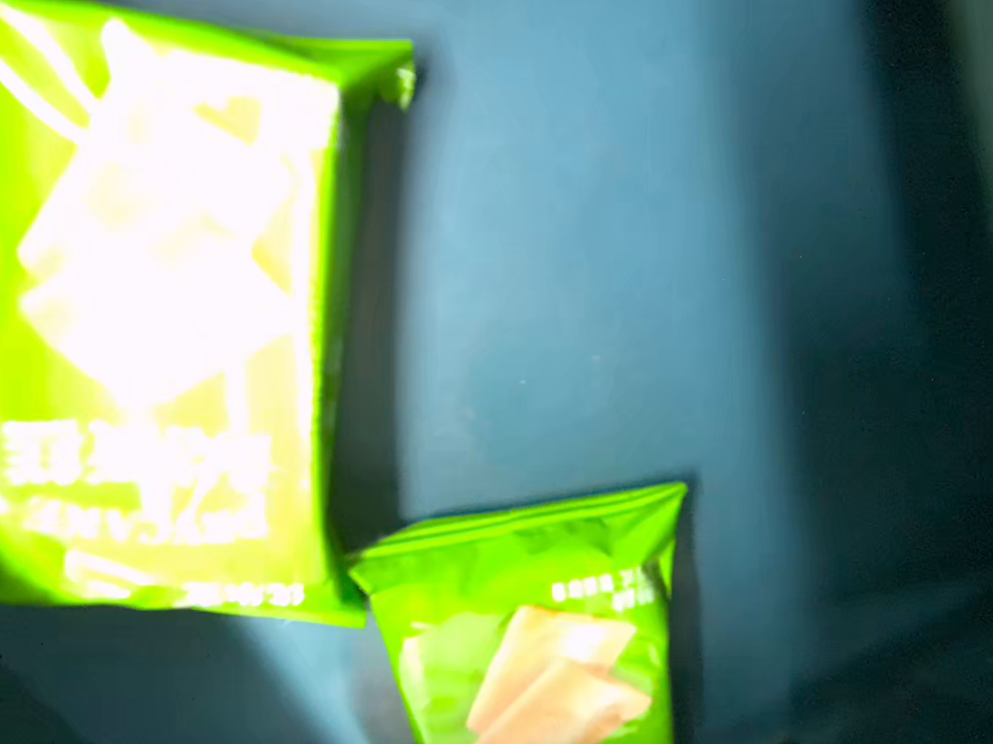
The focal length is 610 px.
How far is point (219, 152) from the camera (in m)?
0.087
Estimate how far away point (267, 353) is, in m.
0.093
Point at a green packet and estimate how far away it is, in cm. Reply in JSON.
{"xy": [139, 152], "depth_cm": 8.7}
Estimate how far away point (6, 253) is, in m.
0.089
